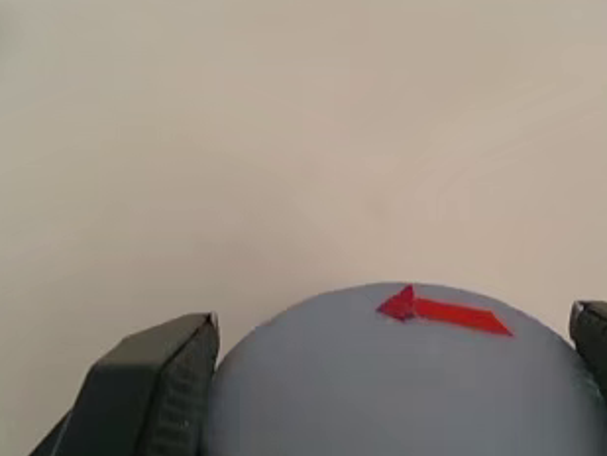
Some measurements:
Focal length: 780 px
Camera distance of point (262, 437)? In cm, please. Answer in a sentence.
Measured from the camera, point (262, 437) is 8.0 cm away.
Let me know the depth of point (405, 423). In cm, please. Answer in a sentence.
As far as I can tell, point (405, 423) is 7.8 cm from the camera.
What's the distance to point (525, 403) from the camera position? In cm, please. Answer in a sentence.
The distance between the lens and point (525, 403) is 8.1 cm.
Camera distance of point (350, 356)? In cm, please. Answer in a sentence.
The camera sees point (350, 356) at a depth of 8.8 cm.
what depth is point (103, 399) at
In cm, please. Answer in a sentence.
As far as I can tell, point (103, 399) is 7.1 cm from the camera.
distance camera point (466, 398)
In cm, please. Answer in a sentence.
The depth at point (466, 398) is 8.1 cm.
